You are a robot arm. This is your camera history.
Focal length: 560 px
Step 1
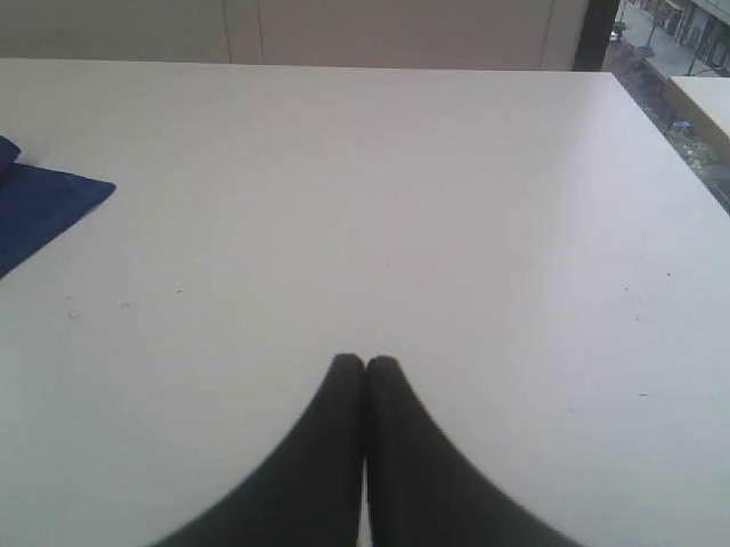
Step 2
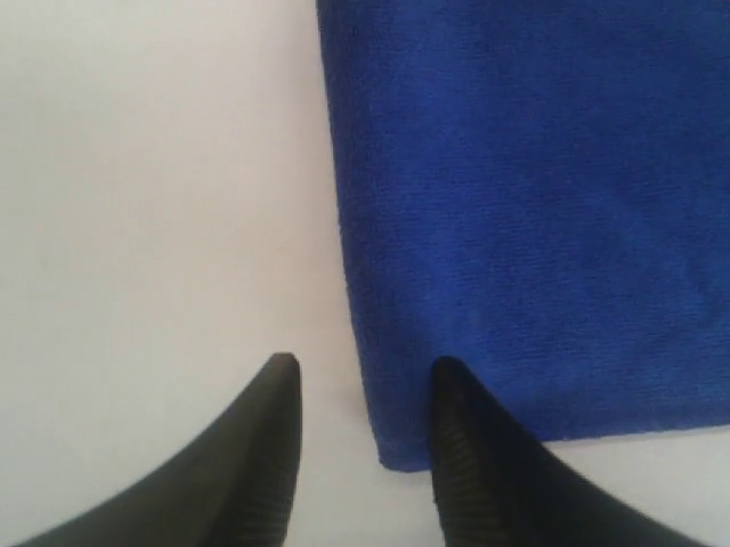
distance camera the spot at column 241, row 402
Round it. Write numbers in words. four inches
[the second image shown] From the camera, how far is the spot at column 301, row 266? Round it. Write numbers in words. six inches
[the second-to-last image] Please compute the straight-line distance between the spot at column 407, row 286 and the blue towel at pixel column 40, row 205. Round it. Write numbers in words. twelve inches
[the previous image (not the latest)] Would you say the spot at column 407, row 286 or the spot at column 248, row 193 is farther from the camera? the spot at column 248, row 193
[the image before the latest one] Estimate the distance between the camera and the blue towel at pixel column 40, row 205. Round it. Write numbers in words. seventeen inches
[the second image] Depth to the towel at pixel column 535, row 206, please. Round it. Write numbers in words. five inches
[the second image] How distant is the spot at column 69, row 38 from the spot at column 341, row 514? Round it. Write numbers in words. five inches
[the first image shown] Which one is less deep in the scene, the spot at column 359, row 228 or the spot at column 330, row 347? the spot at column 330, row 347
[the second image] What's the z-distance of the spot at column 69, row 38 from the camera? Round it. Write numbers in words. six inches
